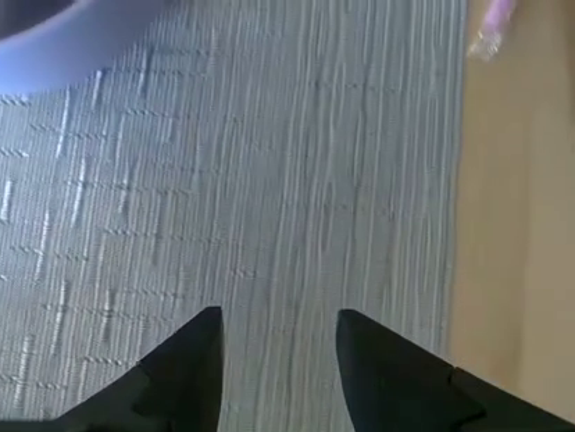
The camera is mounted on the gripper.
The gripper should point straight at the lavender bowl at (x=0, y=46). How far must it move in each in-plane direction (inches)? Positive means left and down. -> [3.1, -2.6]
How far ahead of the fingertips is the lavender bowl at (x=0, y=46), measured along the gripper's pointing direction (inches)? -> 1.5
